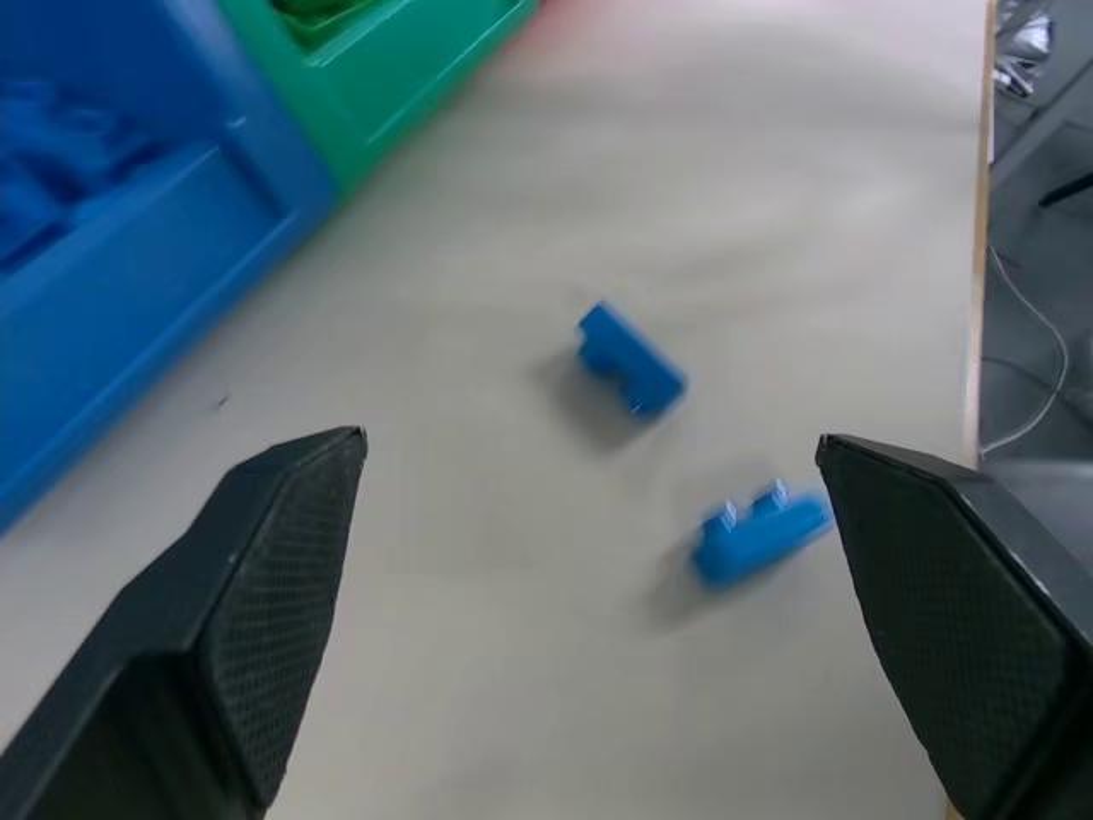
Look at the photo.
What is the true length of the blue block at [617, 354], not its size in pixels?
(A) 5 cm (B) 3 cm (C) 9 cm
(B) 3 cm
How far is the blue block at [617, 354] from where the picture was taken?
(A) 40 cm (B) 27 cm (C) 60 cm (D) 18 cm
(D) 18 cm
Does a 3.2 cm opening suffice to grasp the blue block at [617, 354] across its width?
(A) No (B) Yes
(B) Yes
